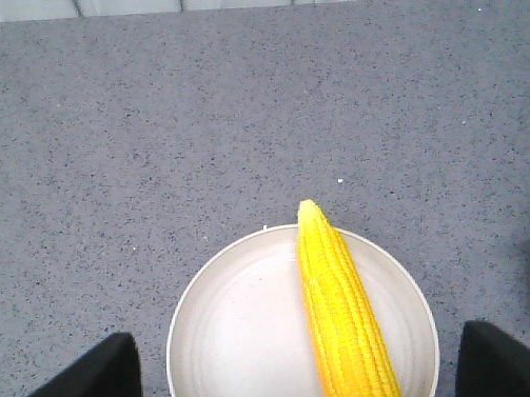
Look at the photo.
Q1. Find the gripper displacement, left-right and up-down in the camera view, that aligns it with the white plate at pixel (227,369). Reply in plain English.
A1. For a straight-on approach to the white plate at pixel (227,369), shift the end effector 49 mm left and 167 mm down.

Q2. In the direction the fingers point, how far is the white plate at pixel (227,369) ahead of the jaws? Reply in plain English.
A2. Depth-wise, along the approach, the white plate at pixel (227,369) lies in front of the fingers by 223 mm.

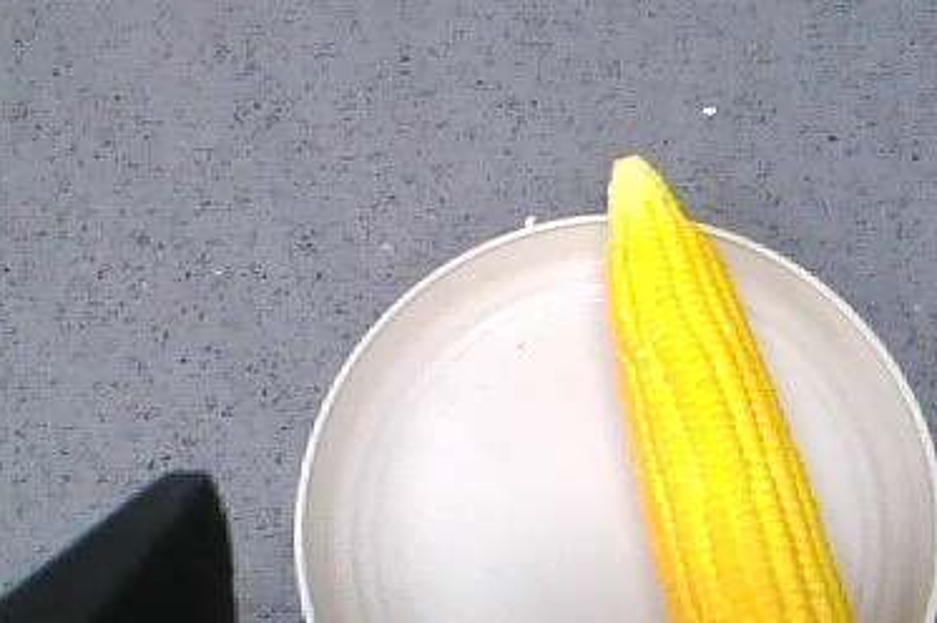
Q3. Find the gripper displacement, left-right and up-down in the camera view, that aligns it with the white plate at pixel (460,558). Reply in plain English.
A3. For a straight-on approach to the white plate at pixel (460,558), shift the end effector 42 mm left and 166 mm down.

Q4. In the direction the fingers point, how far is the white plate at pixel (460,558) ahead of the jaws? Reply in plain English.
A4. Depth-wise, along the approach, the white plate at pixel (460,558) lies in front of the fingers by 223 mm.

